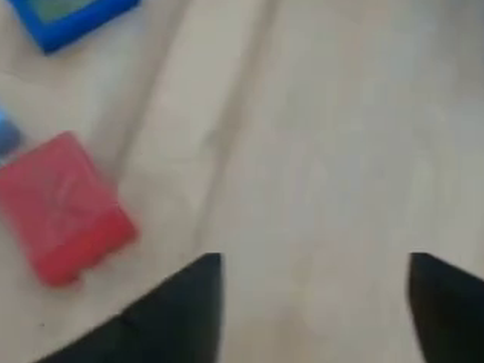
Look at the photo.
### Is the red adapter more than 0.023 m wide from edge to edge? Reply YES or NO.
YES

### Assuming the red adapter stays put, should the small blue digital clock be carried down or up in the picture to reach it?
down

